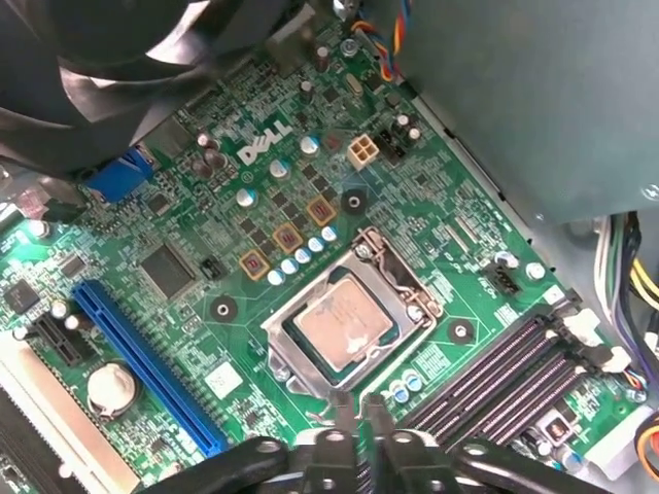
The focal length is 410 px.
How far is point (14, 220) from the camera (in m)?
0.175
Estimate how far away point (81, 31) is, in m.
0.082
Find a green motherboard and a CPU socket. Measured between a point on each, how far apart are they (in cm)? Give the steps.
Green motherboard: pixel (424, 201), depth: about 18.2 cm
CPU socket: pixel (335, 331), depth: about 17.2 cm
Gap across the image: about 6.9 cm
Depth gap = 18.2 - 17.2 = 1.0 cm
Total distance = sqrt(gap across the image^2 + depth gap^2) = sqrt(6.9^2 + 1.0^2) = 7.0 cm
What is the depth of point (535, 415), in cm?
17.5
